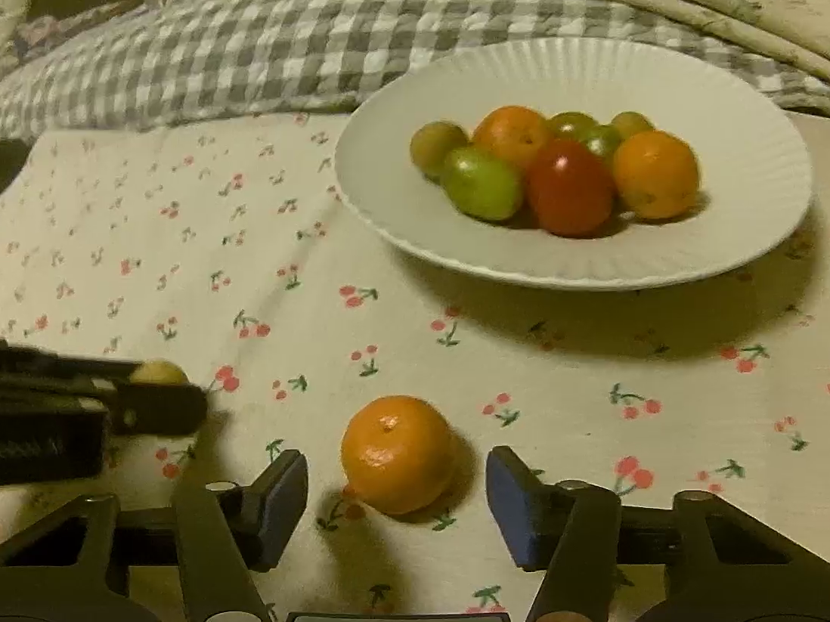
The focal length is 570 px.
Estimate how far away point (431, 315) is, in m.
0.219
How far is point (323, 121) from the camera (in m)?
0.346
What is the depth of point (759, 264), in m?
0.202
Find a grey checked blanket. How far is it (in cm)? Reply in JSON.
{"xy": [313, 26], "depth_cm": 35.9}
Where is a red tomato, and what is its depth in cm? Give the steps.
Pixel: (569, 183)
Opposite edges: (535, 157), (602, 224)
Apparent size = sqrt((602 - 535)**2 + (224 - 157)**2) = 95 px
Real size ~ 3.7 cm
Distance from the camera = focal length * real size / apparent size = 570 * 3.7 / 95 = 22.2 cm
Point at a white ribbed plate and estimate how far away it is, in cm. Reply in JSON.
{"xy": [754, 159], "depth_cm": 20.7}
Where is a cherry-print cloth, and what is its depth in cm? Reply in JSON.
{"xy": [825, 384], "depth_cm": 15.8}
